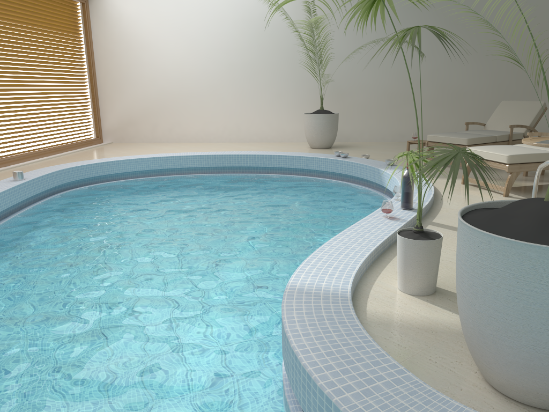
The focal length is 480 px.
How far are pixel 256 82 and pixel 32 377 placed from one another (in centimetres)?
825

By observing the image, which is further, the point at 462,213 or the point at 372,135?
the point at 372,135

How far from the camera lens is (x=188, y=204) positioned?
588cm

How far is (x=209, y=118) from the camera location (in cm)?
1014

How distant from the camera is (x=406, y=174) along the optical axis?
405 cm

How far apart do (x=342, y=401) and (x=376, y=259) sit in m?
1.65

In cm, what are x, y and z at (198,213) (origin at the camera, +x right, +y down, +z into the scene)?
(-87, 8, 546)

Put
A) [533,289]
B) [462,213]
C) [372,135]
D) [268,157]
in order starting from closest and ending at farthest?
[533,289] → [462,213] → [268,157] → [372,135]

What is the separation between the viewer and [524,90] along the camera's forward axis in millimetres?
9250

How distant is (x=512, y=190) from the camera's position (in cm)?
517

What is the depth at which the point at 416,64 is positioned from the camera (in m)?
9.37

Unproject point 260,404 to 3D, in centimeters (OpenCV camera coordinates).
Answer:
(-6, 89, 214)

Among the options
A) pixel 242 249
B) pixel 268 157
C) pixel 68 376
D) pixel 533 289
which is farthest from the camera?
pixel 268 157

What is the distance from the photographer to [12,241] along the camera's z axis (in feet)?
14.9

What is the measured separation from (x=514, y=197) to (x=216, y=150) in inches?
216

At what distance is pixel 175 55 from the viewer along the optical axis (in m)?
9.91

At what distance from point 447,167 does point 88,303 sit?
17.0 ft

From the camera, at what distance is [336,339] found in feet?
6.64

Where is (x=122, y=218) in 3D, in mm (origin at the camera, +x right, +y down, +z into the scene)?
(-1699, 135, 5315)

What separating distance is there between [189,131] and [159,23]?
2.25m

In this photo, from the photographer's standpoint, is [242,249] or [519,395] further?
[242,249]

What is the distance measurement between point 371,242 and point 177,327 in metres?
1.41

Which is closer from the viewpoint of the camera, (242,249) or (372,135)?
(242,249)
